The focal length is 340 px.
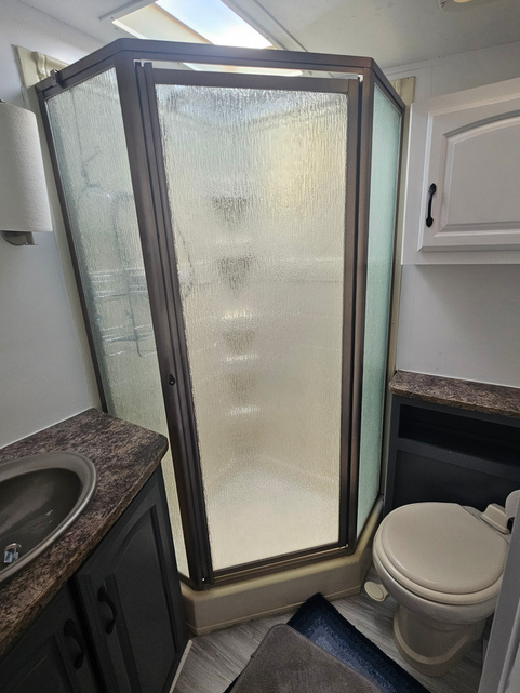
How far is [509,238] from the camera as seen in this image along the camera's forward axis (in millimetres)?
1169

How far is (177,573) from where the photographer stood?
1291mm

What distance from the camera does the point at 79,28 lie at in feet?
4.14

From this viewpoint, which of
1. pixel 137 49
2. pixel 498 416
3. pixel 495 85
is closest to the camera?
pixel 137 49

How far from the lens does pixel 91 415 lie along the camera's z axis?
1397mm

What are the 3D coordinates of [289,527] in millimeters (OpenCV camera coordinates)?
(134, 811, 1500)

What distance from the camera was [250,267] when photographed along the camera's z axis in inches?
47.3

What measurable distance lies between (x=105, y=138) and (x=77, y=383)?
90 cm

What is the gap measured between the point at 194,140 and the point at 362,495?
1646 mm

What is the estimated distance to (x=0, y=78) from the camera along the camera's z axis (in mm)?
1119

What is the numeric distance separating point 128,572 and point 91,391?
2.50 ft

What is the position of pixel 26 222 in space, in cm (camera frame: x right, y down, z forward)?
(-72, -38, 109)

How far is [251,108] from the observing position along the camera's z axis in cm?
108

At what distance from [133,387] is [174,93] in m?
1.00

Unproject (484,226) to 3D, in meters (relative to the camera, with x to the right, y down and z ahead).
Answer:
(0.82, -0.44, 1.20)

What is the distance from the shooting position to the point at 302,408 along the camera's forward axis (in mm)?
1406

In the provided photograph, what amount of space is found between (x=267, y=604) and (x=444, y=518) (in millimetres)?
843

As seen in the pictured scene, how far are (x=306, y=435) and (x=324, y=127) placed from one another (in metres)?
1.14

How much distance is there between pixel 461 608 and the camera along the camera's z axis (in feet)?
3.40

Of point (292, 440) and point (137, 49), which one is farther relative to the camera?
point (292, 440)

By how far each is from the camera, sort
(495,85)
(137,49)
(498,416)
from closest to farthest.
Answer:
(137,49) → (495,85) → (498,416)

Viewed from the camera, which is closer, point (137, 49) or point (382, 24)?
point (137, 49)

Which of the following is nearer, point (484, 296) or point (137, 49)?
point (137, 49)
